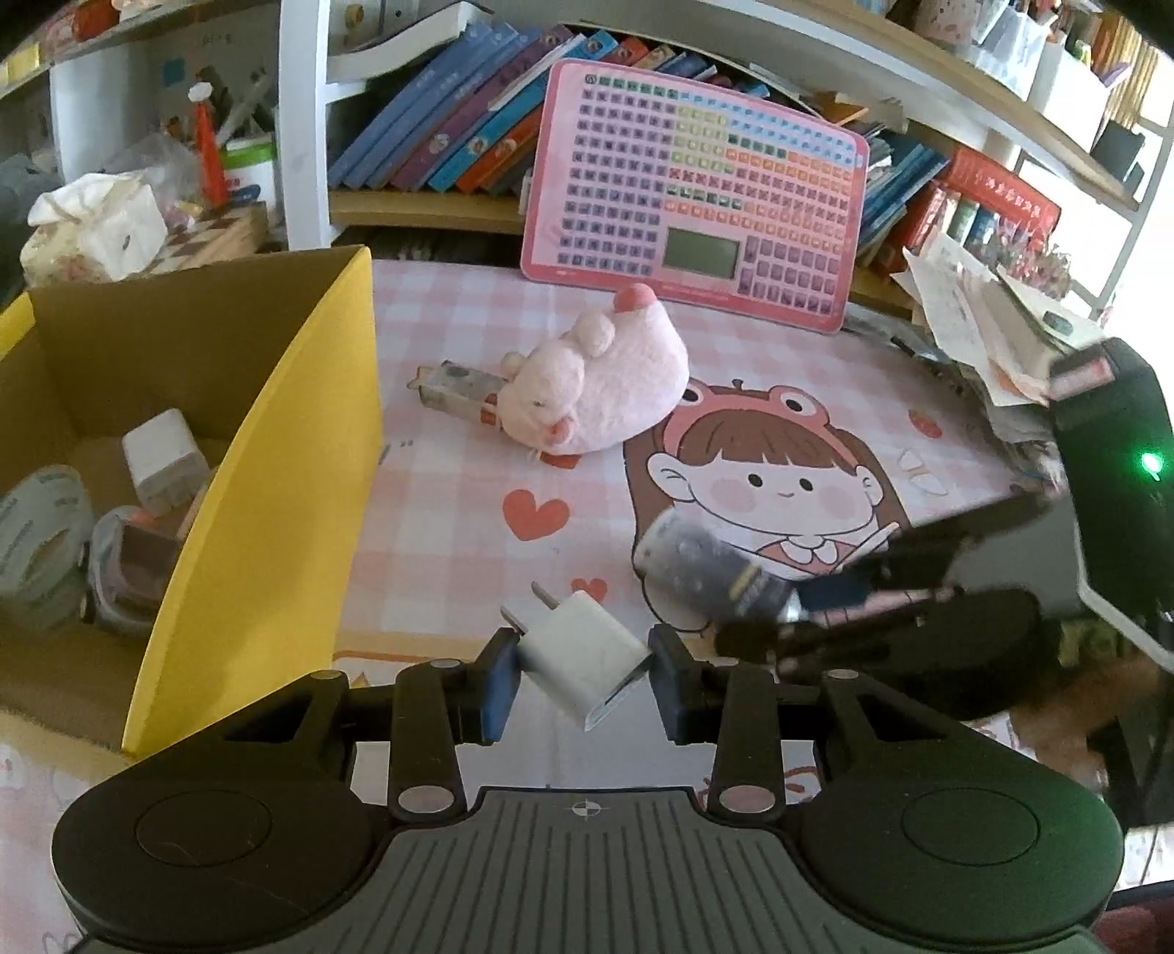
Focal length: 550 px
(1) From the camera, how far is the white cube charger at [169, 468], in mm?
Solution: 221
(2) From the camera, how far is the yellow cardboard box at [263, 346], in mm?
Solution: 230
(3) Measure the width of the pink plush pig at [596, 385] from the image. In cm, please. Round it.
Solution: 6
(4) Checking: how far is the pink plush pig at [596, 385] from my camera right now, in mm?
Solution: 273
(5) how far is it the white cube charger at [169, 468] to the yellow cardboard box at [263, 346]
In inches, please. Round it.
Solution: 3
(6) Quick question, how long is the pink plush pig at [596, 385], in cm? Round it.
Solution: 11
